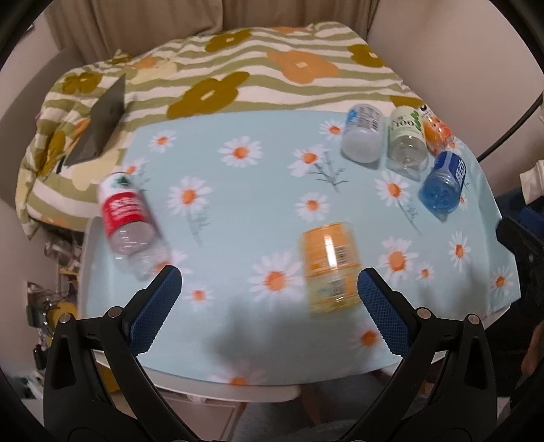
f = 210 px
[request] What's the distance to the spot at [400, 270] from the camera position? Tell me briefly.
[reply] Roughly 218 mm.
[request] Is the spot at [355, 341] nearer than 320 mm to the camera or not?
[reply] Yep
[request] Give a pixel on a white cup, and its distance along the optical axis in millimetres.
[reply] [362, 138], 241 mm
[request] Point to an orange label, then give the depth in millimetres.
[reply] [332, 267], 183 mm
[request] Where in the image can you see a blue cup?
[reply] [444, 185]
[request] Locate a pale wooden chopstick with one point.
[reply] This image doesn't seem to have a pale wooden chopstick in it.
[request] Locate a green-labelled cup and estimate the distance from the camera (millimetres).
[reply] [406, 148], 242 mm
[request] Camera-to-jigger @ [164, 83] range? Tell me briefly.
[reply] I don't see the jigger anywhere in the frame.
